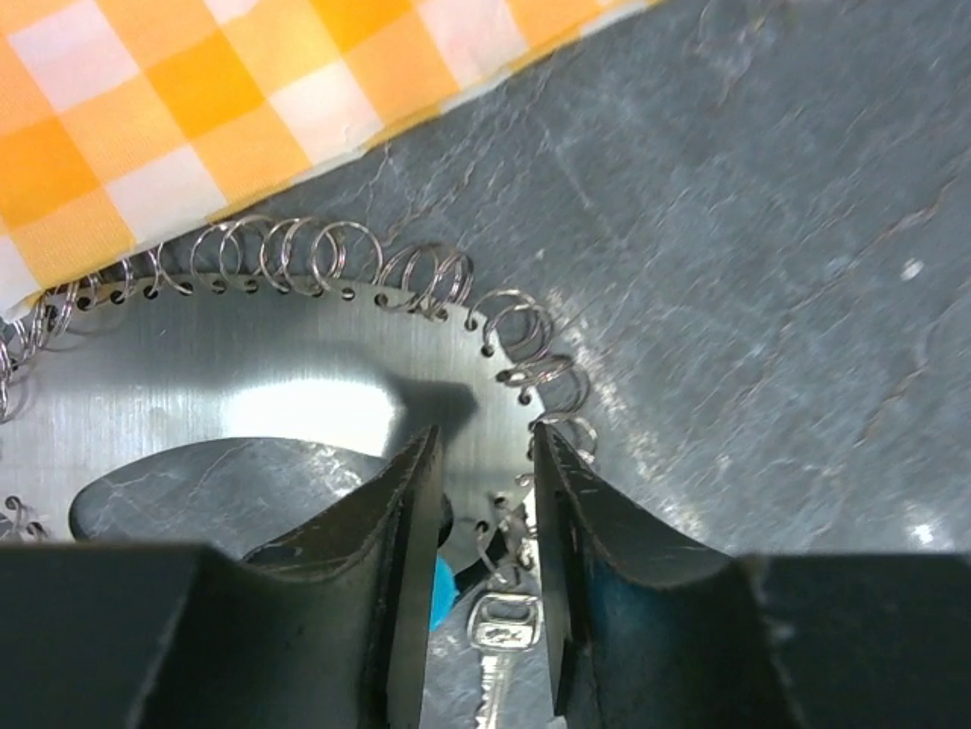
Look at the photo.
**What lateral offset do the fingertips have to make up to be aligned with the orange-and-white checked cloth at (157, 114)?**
left: 9.4 cm

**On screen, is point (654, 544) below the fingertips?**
yes

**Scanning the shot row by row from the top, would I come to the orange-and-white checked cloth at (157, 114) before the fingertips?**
yes

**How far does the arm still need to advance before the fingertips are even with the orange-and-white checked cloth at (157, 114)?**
8.1 cm

